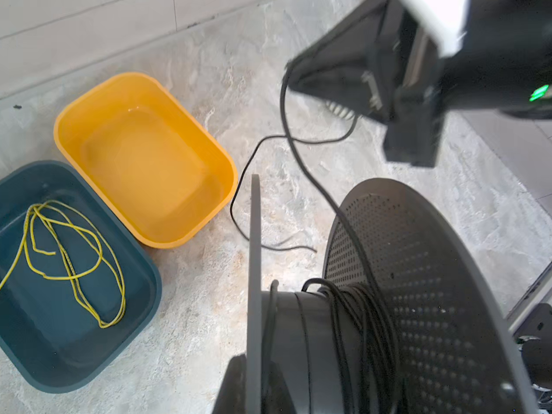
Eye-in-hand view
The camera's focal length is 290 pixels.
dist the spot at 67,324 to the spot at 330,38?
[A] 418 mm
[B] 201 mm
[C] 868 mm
[A]

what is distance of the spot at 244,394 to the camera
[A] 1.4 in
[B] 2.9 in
[B]

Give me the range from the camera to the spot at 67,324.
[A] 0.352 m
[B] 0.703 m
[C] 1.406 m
[A]

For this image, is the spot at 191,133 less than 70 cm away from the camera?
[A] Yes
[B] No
[A]

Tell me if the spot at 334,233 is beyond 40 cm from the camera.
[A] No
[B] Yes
[A]

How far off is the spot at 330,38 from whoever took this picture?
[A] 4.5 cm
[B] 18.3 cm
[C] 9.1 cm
[B]

